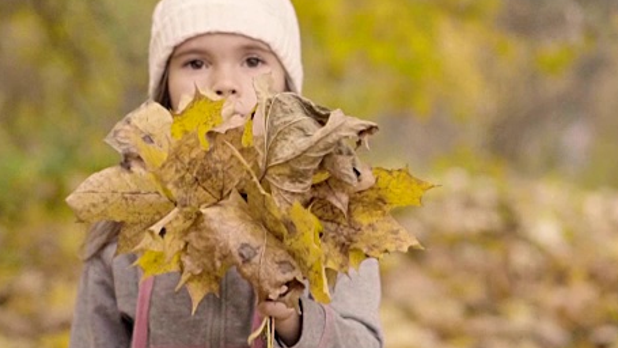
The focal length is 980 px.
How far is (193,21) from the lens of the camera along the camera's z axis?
227 centimetres

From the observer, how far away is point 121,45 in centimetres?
1066

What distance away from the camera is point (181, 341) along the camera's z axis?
2.12 metres

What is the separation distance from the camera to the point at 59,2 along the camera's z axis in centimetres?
727

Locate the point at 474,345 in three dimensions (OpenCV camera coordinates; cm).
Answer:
(85, 88, 497)

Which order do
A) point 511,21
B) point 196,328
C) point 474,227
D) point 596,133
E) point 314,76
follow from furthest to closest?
point 596,133
point 314,76
point 511,21
point 474,227
point 196,328

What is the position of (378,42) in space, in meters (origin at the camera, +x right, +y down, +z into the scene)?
(0.40, -0.76, 5.64)

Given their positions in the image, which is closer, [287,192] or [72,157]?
[287,192]

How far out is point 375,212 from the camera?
1686 mm

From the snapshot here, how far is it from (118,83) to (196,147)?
26.7 feet

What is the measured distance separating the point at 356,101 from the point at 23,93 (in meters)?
4.10

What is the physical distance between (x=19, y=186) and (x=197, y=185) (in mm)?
7362

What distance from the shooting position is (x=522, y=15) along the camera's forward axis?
26.9ft

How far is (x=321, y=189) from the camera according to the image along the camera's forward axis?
1669mm

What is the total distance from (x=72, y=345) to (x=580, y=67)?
1406 centimetres

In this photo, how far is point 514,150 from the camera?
15.8m

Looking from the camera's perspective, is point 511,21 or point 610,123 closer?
point 511,21

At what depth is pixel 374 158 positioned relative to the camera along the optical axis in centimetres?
1272

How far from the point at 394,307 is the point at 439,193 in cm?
257

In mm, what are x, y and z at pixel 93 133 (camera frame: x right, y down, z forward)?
(-2802, -520, 12740)

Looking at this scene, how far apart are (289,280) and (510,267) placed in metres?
4.62

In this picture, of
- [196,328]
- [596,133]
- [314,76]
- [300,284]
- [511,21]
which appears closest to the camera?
[300,284]

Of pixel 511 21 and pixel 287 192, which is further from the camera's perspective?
pixel 511 21
